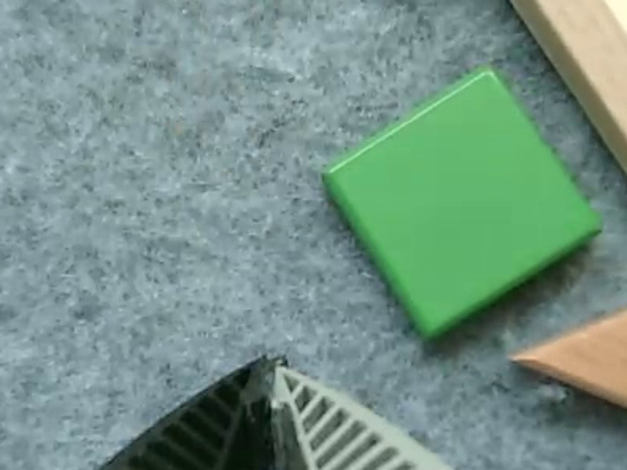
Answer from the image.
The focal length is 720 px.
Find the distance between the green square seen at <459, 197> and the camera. roughly 12.3 cm
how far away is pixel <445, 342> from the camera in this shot roughly 13.0 cm
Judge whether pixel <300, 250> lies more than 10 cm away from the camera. yes
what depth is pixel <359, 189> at roughly 12.5 cm
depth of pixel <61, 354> roughly 13.6 cm
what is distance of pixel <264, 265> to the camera roughly 13.4 cm
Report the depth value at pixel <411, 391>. roughly 12.9 cm
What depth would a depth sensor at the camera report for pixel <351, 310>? roughly 13.2 cm
